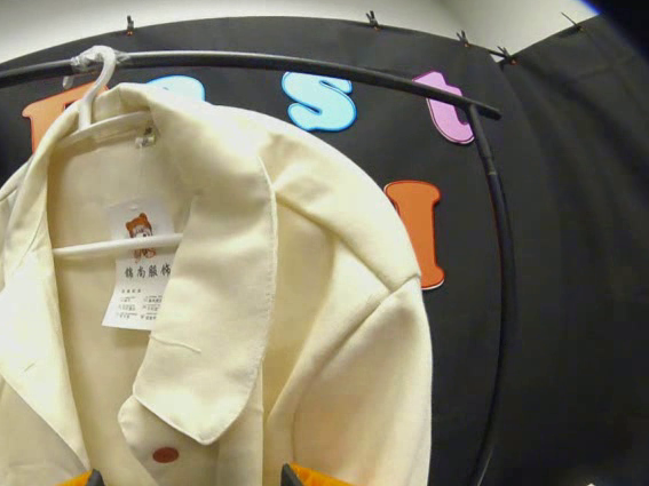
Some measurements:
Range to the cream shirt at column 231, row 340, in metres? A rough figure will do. 0.14 m
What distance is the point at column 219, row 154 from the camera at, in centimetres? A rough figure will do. 16 cm
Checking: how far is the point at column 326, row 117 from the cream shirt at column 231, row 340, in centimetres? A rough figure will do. 93 cm
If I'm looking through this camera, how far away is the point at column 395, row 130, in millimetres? 991 mm
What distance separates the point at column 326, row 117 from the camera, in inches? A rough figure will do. 38 in
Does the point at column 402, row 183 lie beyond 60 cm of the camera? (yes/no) Yes
